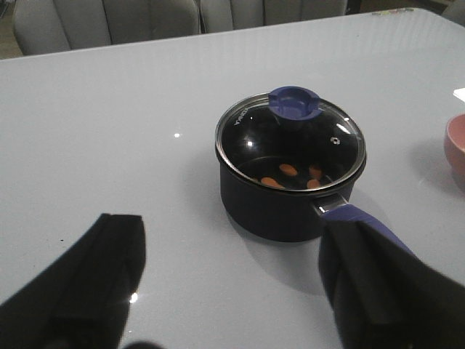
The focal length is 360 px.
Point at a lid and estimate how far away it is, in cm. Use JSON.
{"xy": [289, 148], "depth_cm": 46.6}
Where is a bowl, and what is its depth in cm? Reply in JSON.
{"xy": [454, 148], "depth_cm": 46.5}
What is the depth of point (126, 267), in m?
0.090
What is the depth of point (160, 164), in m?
0.519
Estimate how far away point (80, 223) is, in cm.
43.6
